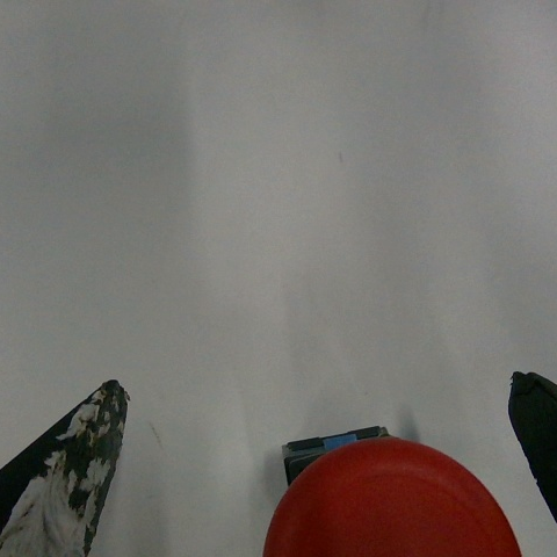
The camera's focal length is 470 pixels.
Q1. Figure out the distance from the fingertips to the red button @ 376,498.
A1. 33 millimetres

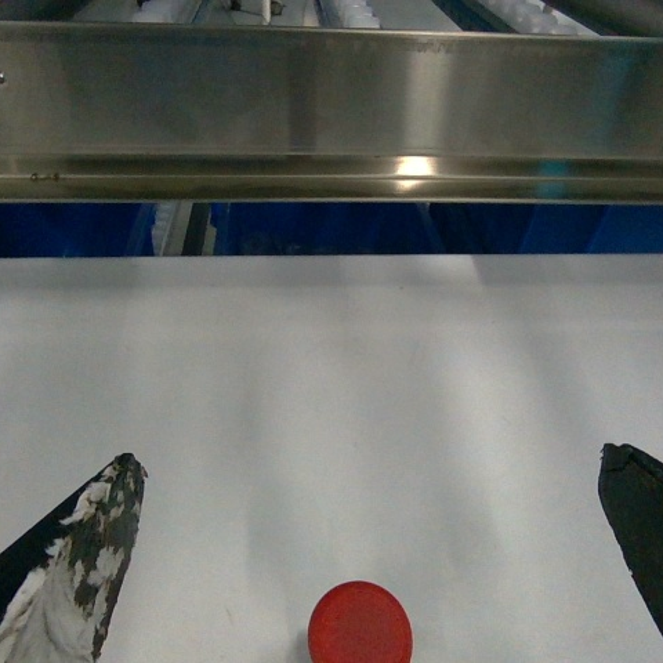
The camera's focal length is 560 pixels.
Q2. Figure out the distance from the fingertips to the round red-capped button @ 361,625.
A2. 125 millimetres

